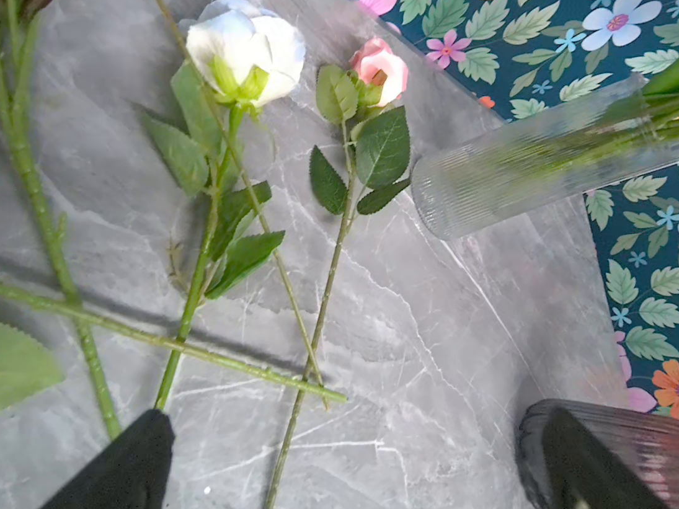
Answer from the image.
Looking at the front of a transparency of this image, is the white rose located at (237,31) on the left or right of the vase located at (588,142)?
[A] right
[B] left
[B]
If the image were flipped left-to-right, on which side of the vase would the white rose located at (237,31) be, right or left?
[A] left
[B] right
[B]
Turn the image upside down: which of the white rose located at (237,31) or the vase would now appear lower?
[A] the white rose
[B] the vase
[A]
